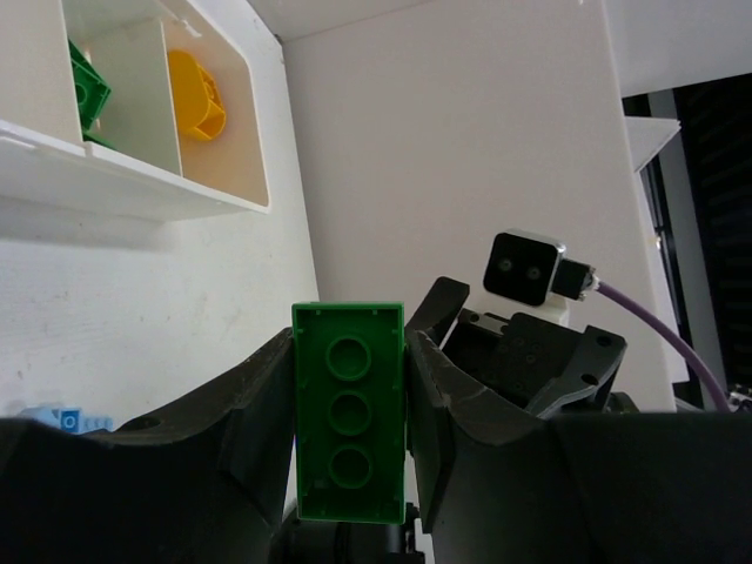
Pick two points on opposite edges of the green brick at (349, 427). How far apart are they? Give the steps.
Actual size ≈ 6.4 cm
Endpoints: (348, 304), (351, 521)
Apparent size = √((351 − 348)² + (521 − 304)²) = 217 px
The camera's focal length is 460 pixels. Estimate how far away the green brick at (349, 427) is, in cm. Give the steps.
Depth = focal length × actual size ÷ apparent size = 460 × 6.4 ÷ 217 = 13.6 cm
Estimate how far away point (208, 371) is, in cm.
42.8
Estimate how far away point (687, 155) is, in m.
3.420
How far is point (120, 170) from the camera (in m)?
0.231
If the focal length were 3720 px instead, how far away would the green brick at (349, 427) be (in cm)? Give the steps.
Depth = focal length × actual size ÷ apparent size = 3720 × 6.4 ÷ 217 = 109.7 cm
